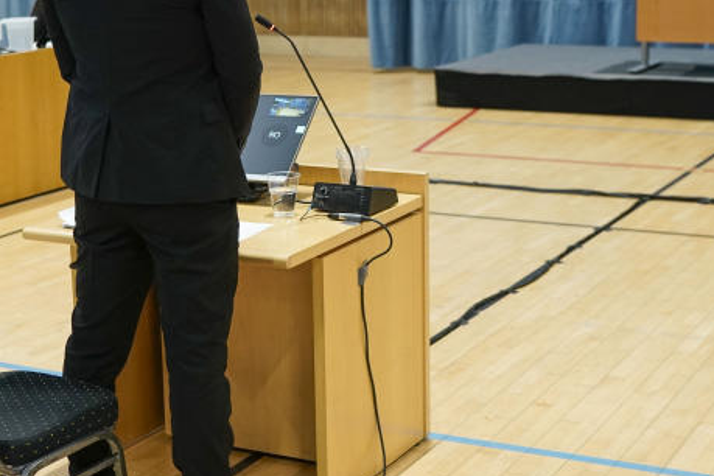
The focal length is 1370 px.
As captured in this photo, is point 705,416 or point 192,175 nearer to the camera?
point 192,175

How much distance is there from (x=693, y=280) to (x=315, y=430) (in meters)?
2.32

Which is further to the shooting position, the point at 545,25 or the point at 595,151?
the point at 545,25

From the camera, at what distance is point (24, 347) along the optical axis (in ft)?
15.3

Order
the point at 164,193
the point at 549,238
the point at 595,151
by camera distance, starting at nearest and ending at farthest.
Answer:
the point at 164,193 → the point at 549,238 → the point at 595,151

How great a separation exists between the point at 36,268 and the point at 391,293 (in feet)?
8.57

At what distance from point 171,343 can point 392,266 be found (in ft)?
2.59

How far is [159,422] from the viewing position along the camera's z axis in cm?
391

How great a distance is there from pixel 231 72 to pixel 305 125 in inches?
31.8

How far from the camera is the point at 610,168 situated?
754 centimetres

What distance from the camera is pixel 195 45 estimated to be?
276cm

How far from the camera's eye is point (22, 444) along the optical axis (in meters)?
2.71

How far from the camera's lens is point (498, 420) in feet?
13.0

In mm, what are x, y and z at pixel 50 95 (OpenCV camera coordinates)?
(-1622, -753, 7195)

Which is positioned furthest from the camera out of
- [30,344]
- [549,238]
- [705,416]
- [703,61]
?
[703,61]

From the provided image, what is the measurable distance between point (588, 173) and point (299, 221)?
14.0 feet

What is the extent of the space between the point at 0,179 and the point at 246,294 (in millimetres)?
3730

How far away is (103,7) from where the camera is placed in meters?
2.72

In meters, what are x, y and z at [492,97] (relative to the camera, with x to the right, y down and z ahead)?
(0.95, -0.99, 9.69)

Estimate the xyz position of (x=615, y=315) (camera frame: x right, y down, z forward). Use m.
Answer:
(0.92, 0.27, 4.94)

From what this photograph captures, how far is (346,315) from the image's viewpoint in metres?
3.33

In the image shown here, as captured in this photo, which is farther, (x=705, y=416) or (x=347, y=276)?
(x=705, y=416)

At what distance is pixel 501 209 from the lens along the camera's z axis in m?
6.61
